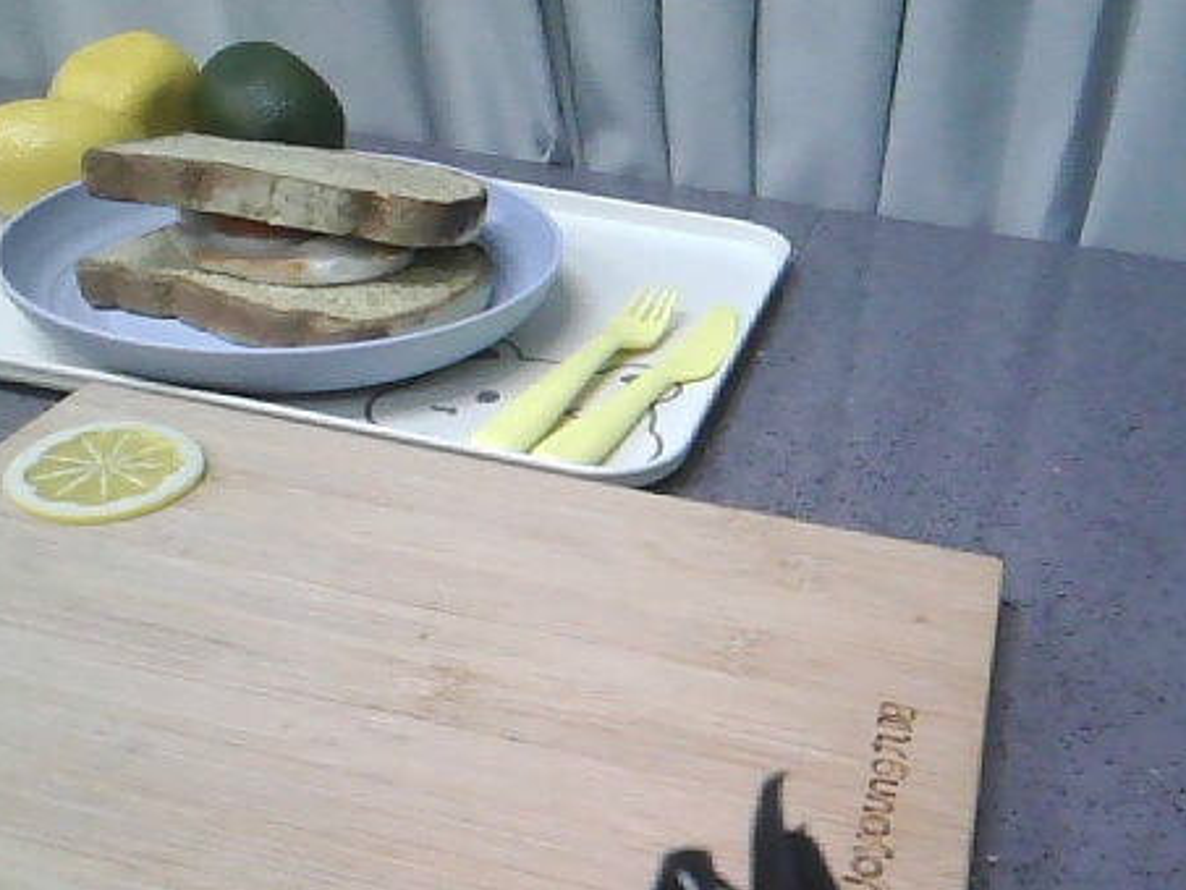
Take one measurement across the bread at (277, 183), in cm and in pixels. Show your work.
Actual span ≈ 15.5 cm
Endpoints: (88, 153), (484, 216)
Span in pixels = √((484 - 88)² + (216 - 153)²) = 401 px
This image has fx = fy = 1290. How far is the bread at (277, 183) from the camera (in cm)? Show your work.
Distance = focal length × actual span / span in pixels = 1290 × 15.5 / 401 = 49.9 cm
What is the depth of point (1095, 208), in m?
0.699
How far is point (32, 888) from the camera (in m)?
0.285
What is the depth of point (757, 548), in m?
0.413
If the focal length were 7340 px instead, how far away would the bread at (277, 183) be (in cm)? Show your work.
Distance = focal length × actual span / span in pixels = 7340 × 15.5 / 401 = 283.7 cm
